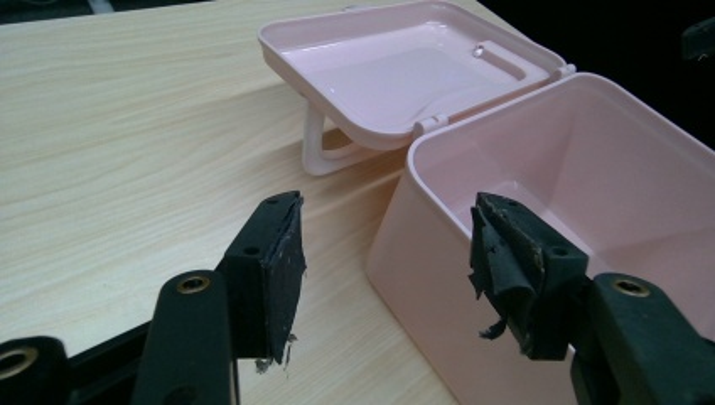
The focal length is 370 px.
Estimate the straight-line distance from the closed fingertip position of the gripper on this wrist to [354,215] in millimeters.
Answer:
203

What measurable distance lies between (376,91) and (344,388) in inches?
8.26

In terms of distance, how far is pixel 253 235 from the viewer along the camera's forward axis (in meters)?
0.08

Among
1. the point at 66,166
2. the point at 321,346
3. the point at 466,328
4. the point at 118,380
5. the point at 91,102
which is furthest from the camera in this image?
the point at 91,102

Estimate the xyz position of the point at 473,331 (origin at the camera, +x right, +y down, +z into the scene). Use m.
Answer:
(0.063, 0.070, 0.195)

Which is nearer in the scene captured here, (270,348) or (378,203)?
(270,348)

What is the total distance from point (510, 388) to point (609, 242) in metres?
0.21

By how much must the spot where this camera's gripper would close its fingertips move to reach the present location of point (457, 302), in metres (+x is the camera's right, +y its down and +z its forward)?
(0.044, 0.048, 0.083)

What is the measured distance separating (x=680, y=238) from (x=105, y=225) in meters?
0.43

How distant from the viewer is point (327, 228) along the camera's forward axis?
0.992ft

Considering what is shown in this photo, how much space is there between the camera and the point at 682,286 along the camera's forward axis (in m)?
0.28

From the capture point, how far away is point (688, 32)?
11.29 inches

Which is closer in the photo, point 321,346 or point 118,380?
point 118,380

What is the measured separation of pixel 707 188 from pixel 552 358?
0.28m

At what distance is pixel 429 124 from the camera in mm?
202

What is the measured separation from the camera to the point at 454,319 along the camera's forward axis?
0.20 meters

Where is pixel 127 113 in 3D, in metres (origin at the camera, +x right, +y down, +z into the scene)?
(-0.208, -0.080, 0.331)

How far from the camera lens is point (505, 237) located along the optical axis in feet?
0.29

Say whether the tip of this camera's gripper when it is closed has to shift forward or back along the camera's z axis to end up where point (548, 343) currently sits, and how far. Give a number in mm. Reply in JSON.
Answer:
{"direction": "back", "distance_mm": 37}

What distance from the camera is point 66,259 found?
0.809 feet

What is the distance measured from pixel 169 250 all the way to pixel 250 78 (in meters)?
0.21

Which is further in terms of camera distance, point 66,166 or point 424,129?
point 66,166

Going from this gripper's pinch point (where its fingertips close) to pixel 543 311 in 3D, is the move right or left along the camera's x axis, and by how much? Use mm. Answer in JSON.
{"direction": "right", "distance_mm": 28}

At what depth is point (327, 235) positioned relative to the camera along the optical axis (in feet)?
0.98

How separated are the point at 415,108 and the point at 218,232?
175 millimetres

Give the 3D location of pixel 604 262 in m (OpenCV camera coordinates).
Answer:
(0.230, 0.056, 0.335)

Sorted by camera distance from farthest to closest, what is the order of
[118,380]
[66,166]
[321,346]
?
[66,166], [321,346], [118,380]
